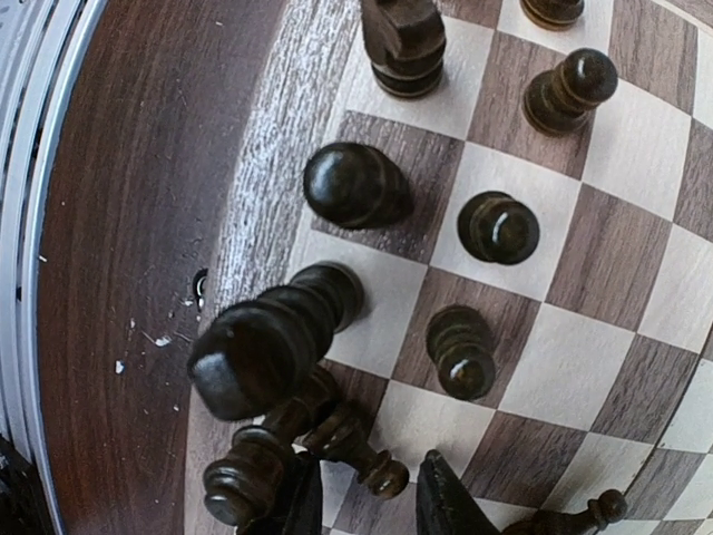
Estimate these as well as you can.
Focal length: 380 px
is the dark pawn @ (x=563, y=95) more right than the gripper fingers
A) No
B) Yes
B) Yes

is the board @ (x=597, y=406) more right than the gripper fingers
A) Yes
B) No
A) Yes

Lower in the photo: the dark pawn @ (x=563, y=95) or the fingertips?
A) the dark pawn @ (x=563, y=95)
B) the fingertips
B) the fingertips

